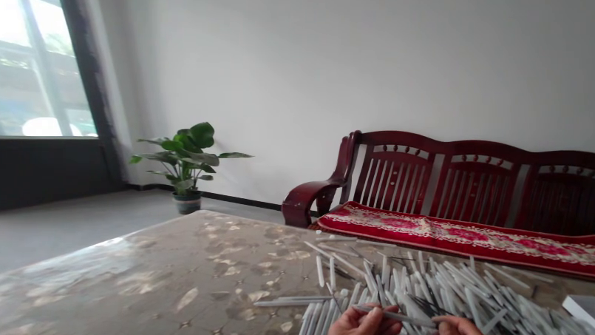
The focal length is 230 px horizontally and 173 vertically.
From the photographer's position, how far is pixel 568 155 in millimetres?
933

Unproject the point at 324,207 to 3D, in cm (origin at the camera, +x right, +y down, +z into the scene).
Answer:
(14.4, 29.7, 130.9)

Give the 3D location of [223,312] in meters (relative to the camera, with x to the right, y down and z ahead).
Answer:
(-0.125, 0.334, 0.433)

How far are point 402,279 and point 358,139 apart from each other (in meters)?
1.218

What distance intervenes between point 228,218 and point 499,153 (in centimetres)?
144.2

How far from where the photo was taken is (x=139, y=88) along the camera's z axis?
2.405 metres

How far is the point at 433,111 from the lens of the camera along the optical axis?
1.286 m

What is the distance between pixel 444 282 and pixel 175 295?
534 millimetres

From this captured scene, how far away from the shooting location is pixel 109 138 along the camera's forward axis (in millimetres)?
2662

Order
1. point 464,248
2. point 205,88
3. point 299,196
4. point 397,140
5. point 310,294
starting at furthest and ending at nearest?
1. point 205,88
2. point 397,140
3. point 299,196
4. point 464,248
5. point 310,294

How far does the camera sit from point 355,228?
100.6 cm

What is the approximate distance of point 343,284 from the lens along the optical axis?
0.462 meters

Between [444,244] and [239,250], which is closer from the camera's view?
[239,250]

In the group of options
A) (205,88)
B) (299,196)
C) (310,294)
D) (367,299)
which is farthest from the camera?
(205,88)

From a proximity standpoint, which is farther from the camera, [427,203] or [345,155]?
[345,155]

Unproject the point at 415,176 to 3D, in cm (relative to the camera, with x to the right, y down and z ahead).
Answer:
(70.6, 6.1, 129.9)

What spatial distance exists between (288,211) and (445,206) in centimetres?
92.0

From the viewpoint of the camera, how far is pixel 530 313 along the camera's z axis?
11.03 inches

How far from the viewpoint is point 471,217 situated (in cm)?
112.8

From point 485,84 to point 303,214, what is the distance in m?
1.400

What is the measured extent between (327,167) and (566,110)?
4.919ft

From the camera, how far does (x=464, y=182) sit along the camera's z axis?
117.9cm
